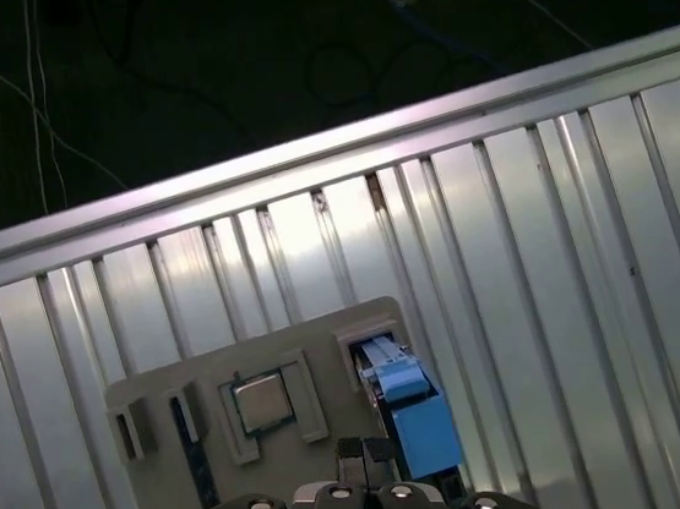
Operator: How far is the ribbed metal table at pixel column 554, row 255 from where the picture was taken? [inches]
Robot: The depth is 13.7 in.
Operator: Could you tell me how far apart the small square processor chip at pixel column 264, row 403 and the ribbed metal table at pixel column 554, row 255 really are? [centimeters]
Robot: About 22.7 cm apart.
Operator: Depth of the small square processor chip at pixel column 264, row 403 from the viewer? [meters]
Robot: Maybe 0.315 m.
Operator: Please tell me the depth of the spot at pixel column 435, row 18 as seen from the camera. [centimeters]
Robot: The camera is 122.3 cm from the spot at pixel column 435, row 18.
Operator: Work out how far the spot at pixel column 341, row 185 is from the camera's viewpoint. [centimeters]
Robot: 34.5 cm.
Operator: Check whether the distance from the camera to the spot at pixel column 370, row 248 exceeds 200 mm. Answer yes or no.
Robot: yes
